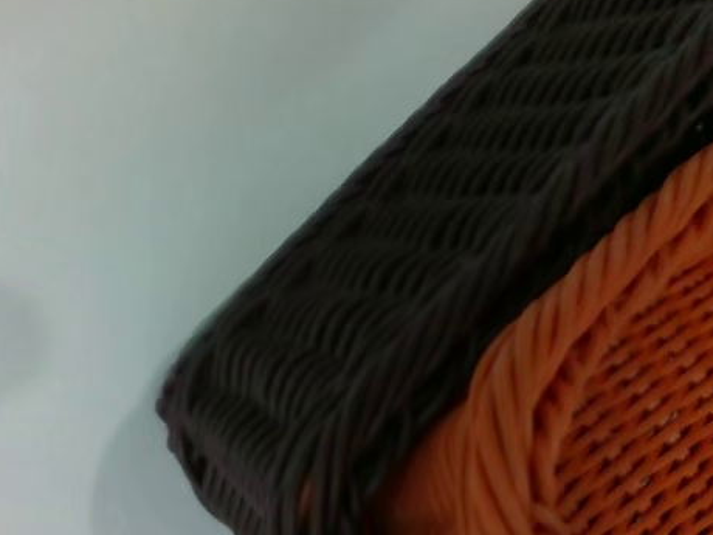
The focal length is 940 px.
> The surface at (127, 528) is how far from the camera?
25.7 centimeters.
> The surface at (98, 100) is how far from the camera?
23.2 centimeters.
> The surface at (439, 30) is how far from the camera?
28.9 centimeters.
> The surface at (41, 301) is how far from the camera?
23.3 centimeters.
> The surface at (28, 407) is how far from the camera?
23.5 centimeters.
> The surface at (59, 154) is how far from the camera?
22.9 centimeters.
